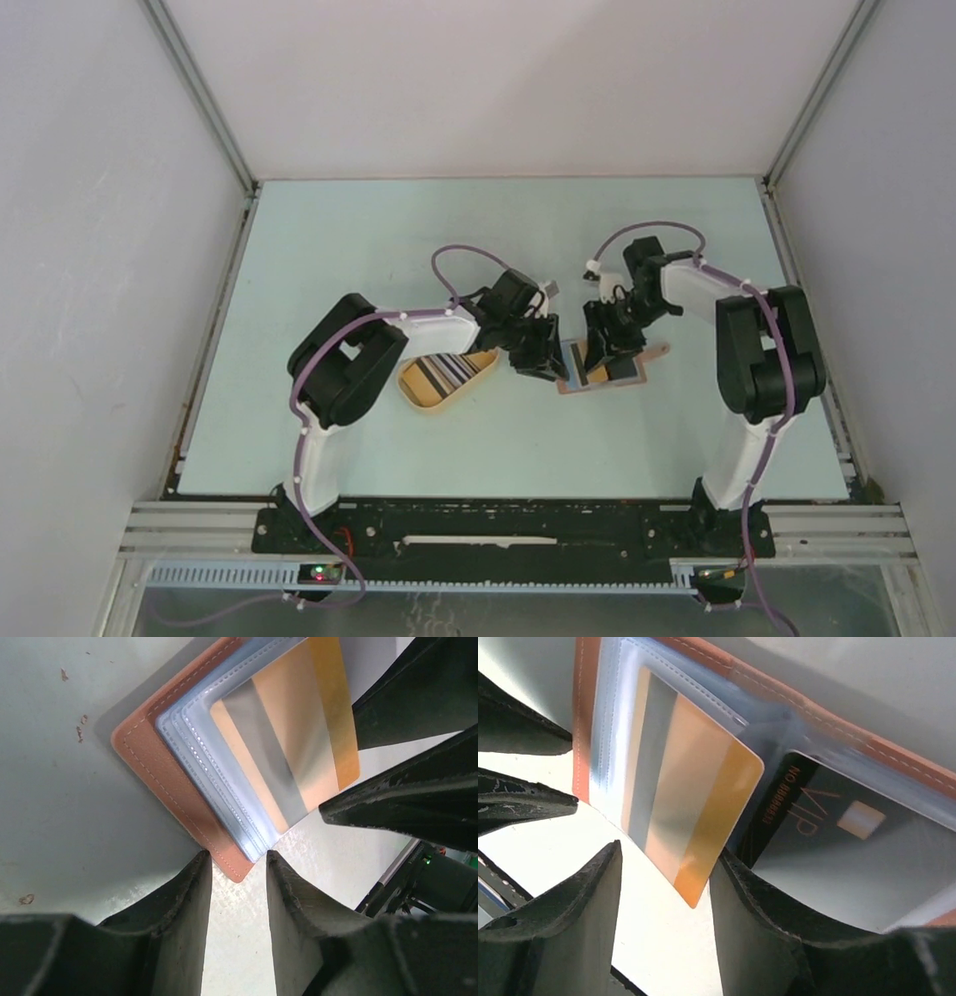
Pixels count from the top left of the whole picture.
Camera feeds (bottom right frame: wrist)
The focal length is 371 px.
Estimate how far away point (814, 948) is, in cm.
4.4
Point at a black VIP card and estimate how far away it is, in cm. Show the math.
Position in the image: (851, 833)
Edge pixels: (759, 806), (933, 894)
Apparent size = √((933 − 759)² + (894 − 806)²) = 195 px
Physical size ≈ 6.2 cm
Distance = focal length × physical size ÷ apparent size = 371 × 6.2 ÷ 195 = 11.8 cm
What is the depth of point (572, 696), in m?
0.159
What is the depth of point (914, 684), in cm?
9.2
